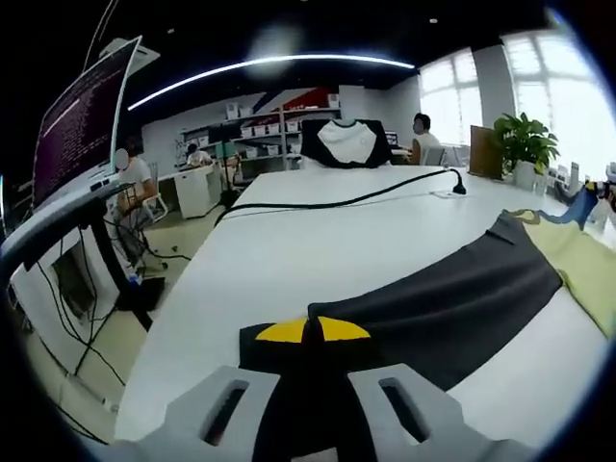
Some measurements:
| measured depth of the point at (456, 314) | 11cm |
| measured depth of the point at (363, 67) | 349cm |
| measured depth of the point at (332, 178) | 62cm |
